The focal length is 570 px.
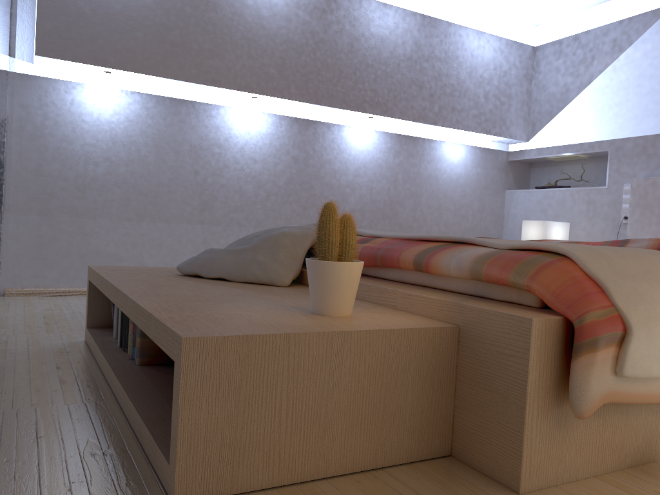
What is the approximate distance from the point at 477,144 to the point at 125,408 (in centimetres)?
424

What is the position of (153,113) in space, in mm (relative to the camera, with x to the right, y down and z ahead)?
(-1144, -872, 3708)

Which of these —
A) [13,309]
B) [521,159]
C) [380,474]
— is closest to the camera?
[380,474]

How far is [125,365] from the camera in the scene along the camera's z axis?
5.77ft

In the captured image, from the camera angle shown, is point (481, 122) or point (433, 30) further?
point (481, 122)

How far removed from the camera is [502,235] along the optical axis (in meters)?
5.26

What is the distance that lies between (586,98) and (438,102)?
1174 mm

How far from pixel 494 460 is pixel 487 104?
4054mm

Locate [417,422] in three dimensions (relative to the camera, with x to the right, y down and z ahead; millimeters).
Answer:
(196, 392, 1280)

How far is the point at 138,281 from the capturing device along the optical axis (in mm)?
1837

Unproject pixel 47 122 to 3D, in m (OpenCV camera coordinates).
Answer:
(-1.69, -0.75, 3.42)

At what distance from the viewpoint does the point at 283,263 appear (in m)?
1.97

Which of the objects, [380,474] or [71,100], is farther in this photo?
[71,100]

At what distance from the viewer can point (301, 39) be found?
3938mm

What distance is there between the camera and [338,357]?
3.84 ft

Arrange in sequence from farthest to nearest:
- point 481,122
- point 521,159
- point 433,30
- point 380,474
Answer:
point 521,159 → point 481,122 → point 433,30 → point 380,474

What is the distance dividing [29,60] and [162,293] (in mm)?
2507

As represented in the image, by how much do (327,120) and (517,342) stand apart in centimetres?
338

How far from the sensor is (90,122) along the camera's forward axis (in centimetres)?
353

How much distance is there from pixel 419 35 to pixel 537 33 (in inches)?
50.6

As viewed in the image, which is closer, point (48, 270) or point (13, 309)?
point (13, 309)

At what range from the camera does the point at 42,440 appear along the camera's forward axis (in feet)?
4.21

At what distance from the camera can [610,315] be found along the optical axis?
117 cm
